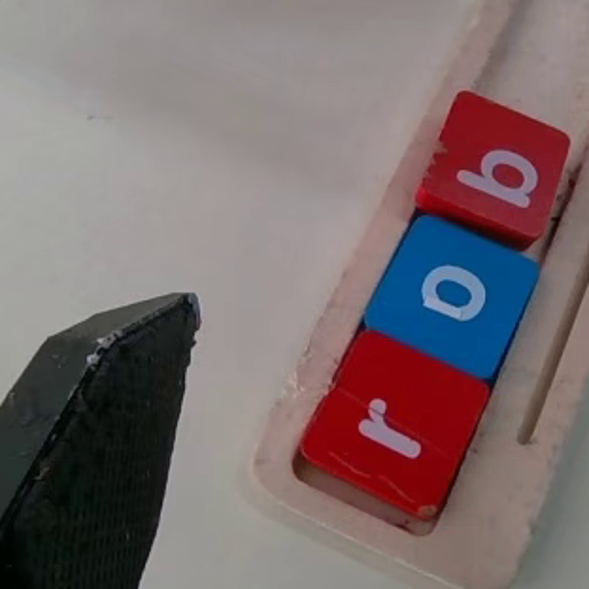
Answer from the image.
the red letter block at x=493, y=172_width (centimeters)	2.9
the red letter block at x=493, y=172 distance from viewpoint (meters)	0.177
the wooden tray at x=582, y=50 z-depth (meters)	0.203
